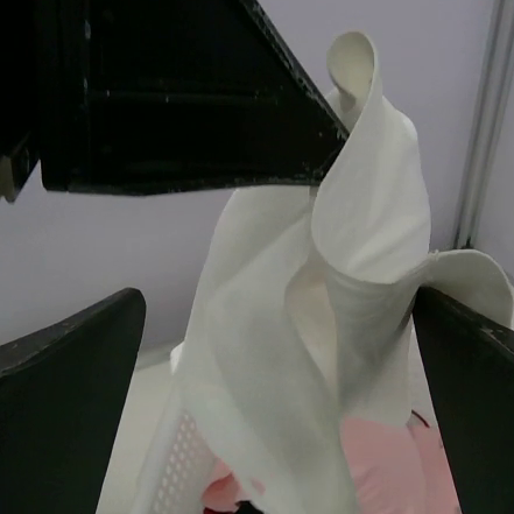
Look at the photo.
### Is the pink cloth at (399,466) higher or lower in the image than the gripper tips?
Lower.

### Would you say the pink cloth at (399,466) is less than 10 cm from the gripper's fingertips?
No.

